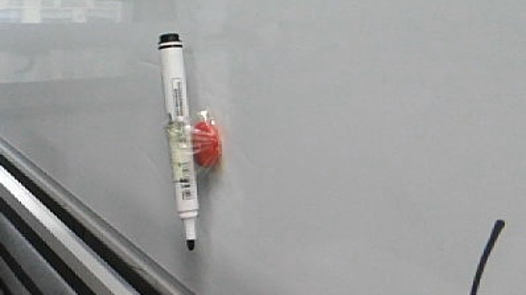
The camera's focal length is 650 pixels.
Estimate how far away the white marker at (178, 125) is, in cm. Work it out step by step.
True size ≈ 13.4 cm
Opposite edges: (169, 35), (192, 249)
Size in pixels = sqrt((192 - 169)^2 + (249 - 35)^2) = 215 px
Depth = focal length * true size / size in pixels = 650 * 13.4 / 215 = 40.5 cm
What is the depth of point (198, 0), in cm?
39.7
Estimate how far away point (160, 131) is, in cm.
45.5
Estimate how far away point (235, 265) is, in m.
0.401
